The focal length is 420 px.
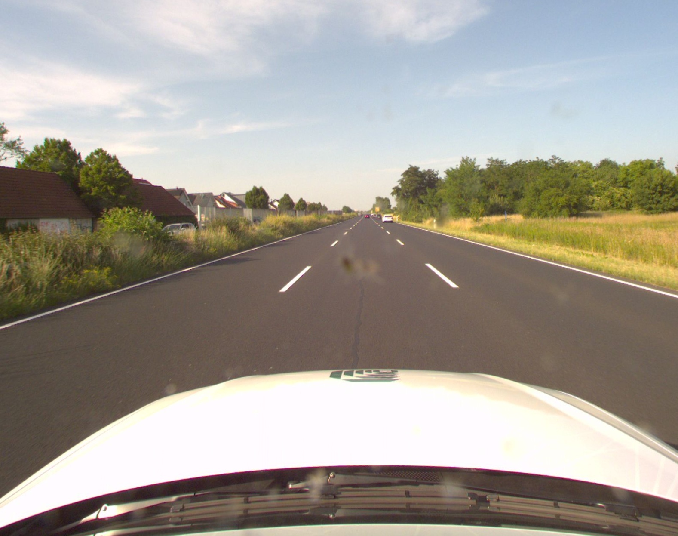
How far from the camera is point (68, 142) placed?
134ft

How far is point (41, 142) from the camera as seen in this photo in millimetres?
39983

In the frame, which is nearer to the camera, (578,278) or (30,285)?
(30,285)

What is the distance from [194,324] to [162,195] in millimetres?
55203

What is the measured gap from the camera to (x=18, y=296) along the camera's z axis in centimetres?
737

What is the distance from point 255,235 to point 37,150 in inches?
1210

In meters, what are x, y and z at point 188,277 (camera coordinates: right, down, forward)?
(-3.82, 0.20, 11.03)

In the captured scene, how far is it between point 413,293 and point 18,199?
35502 mm

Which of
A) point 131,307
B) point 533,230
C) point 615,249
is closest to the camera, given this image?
point 131,307

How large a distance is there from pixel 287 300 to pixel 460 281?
3.92 meters

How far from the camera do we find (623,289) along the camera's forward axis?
7893 millimetres

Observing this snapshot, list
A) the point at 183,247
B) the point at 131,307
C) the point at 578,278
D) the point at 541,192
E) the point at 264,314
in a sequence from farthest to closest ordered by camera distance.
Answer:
the point at 541,192, the point at 183,247, the point at 578,278, the point at 131,307, the point at 264,314

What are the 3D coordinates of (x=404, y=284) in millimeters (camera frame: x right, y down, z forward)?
(1423, 330, 8930)

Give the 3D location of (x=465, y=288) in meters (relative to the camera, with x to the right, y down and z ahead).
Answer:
(2.54, 0.39, 8.28)

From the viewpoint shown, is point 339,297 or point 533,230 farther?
point 533,230

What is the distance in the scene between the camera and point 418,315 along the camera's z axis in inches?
246

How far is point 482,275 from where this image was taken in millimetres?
10140

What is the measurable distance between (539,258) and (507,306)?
24.7ft

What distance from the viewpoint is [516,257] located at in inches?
547

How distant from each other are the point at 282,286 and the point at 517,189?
3078 inches

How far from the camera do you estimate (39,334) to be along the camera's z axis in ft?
19.5

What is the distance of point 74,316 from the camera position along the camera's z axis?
6.98m

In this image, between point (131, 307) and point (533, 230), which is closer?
point (131, 307)
